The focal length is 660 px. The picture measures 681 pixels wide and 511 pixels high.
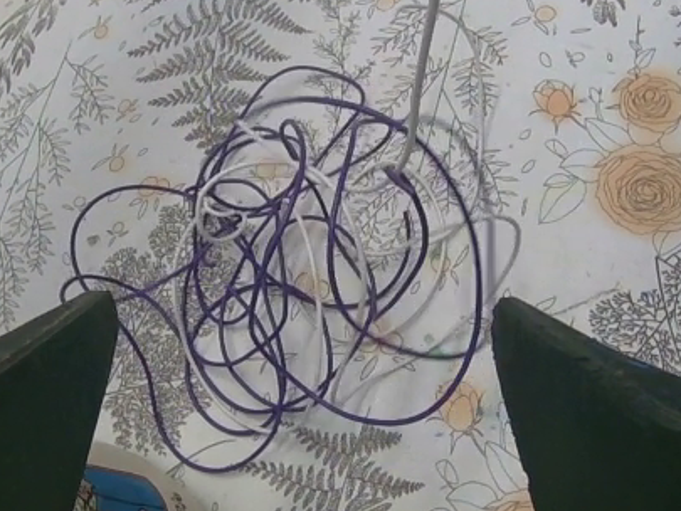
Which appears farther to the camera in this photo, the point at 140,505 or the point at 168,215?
the point at 168,215

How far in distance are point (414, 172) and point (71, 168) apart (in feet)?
0.575

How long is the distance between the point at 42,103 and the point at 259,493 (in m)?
0.237

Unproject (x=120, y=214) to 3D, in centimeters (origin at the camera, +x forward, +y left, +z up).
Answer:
(31.7, 10.8, 2.0)

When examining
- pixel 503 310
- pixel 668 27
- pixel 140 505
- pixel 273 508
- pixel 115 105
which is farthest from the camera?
pixel 115 105

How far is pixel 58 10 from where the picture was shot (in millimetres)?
372

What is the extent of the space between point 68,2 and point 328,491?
1.009 ft

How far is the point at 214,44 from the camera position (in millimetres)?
341

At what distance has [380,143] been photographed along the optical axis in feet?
0.994

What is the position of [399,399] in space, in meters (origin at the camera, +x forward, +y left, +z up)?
(0.264, -0.023, -0.056)

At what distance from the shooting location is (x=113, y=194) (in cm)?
32.1

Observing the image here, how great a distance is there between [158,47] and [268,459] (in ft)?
0.726

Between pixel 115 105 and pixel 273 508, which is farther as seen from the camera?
pixel 115 105

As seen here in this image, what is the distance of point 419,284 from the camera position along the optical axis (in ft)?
0.910

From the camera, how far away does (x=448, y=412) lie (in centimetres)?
25.9

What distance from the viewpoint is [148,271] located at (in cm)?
30.3

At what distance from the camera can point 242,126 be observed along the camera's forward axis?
320 mm

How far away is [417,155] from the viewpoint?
0.298 meters

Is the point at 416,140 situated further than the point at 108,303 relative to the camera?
Yes

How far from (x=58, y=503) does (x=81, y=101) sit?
10.88 inches

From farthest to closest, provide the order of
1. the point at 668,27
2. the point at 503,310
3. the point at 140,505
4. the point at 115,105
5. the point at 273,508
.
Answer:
1. the point at 115,105
2. the point at 668,27
3. the point at 273,508
4. the point at 140,505
5. the point at 503,310

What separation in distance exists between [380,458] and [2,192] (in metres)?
0.235

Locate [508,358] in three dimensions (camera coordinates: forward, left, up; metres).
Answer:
(0.140, -0.035, -0.021)
